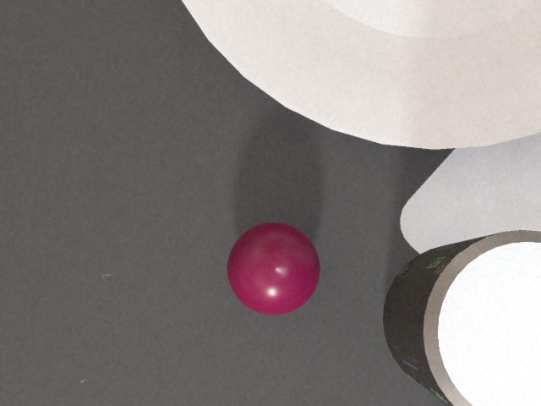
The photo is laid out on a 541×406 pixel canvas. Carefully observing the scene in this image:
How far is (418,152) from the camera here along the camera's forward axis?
1.399 ft

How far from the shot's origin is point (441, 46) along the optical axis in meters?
0.42

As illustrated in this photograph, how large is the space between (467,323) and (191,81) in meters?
0.19

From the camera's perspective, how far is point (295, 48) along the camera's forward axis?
416 mm

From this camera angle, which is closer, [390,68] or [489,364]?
[489,364]

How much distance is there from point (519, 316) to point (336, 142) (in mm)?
151

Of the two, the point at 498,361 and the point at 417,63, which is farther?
the point at 417,63

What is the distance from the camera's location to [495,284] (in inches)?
11.79

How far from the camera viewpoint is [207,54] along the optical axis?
431 millimetres

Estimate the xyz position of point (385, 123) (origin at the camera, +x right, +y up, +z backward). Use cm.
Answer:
(5.0, 3.4, -40.6)

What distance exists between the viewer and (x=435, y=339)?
299mm

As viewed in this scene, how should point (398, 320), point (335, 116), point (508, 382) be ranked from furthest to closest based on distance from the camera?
point (335, 116) → point (398, 320) → point (508, 382)

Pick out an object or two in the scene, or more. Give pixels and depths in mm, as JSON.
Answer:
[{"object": "can", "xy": [471, 320], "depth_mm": 299}]

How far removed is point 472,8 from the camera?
0.43 metres

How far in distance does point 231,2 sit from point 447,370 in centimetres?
19.7

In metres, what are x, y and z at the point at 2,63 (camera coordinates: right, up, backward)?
(-0.123, 0.064, -0.431)

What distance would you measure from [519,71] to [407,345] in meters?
0.14

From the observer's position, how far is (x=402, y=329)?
35.1cm
